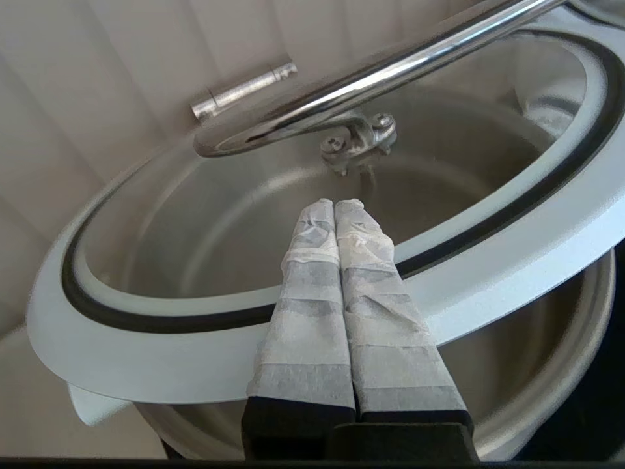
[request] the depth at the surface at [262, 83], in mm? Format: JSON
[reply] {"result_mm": 439}
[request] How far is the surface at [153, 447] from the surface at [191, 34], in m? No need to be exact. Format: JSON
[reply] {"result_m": 0.36}
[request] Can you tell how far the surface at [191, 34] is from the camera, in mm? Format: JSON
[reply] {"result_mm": 377}
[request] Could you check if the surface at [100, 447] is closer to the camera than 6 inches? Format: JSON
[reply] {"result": false}
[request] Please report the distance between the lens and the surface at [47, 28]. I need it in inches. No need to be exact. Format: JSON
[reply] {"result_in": 12}
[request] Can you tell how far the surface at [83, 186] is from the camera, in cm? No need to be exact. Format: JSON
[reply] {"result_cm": 39}
